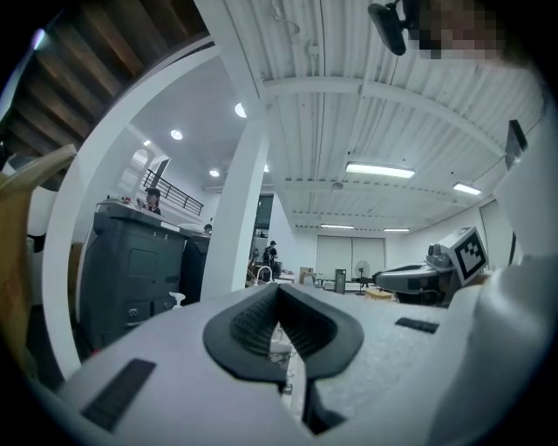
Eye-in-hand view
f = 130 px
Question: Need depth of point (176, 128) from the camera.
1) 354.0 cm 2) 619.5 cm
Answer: 1

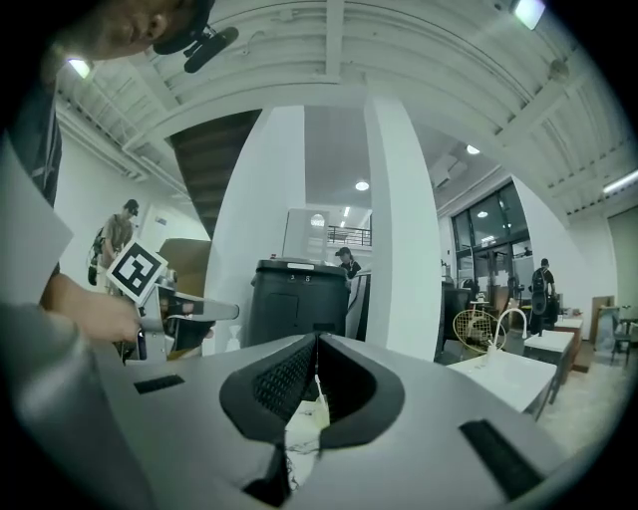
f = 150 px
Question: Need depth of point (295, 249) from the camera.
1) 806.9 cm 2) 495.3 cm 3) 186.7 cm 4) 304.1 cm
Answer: 3

